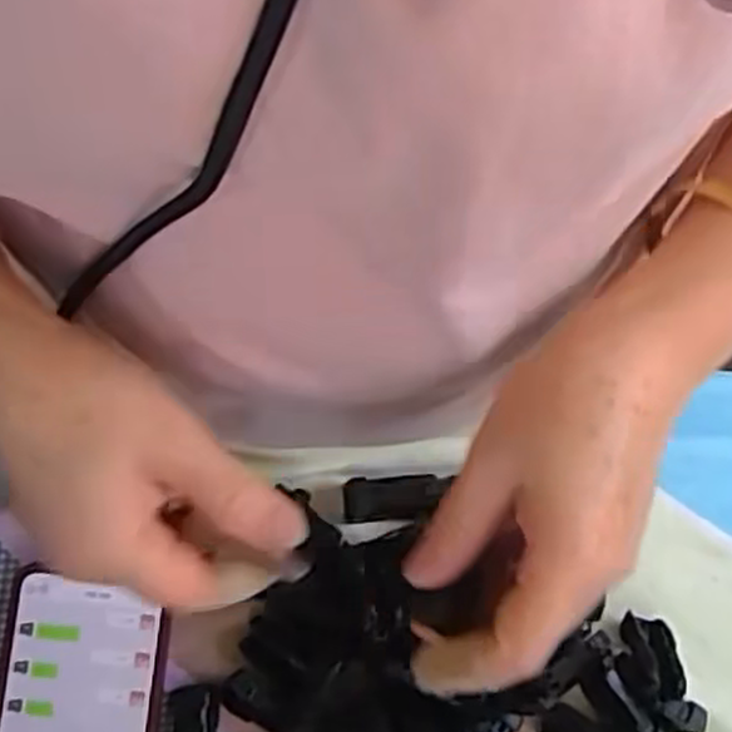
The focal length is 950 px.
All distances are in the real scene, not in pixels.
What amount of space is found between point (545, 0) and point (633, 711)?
33.5cm

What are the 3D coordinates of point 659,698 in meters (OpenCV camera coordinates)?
(0.130, 0.147, 0.408)

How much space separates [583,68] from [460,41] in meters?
0.026

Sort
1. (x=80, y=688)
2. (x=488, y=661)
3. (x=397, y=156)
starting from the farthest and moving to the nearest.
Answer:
(x=80, y=688)
(x=488, y=661)
(x=397, y=156)

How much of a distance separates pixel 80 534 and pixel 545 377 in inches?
5.99

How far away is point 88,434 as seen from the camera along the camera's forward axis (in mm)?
288

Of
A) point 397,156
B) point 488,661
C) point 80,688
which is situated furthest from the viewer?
point 80,688

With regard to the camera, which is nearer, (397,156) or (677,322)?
(397,156)

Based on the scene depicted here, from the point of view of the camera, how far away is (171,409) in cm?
29.8

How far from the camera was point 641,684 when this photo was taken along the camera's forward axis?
0.408 metres

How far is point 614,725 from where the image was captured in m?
0.424

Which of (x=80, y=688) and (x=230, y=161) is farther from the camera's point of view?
(x=80, y=688)

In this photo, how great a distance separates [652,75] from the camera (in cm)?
19.8

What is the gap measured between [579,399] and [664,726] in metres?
0.212

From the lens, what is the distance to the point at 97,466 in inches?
11.34

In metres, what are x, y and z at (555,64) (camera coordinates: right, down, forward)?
(0.037, -0.058, 0.190)

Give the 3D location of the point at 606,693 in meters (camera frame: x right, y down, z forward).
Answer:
(0.111, 0.151, 0.424)

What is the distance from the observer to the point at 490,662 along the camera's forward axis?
0.946 ft

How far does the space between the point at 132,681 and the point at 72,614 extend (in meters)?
0.043

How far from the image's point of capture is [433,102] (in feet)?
0.649

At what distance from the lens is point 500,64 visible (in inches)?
7.41
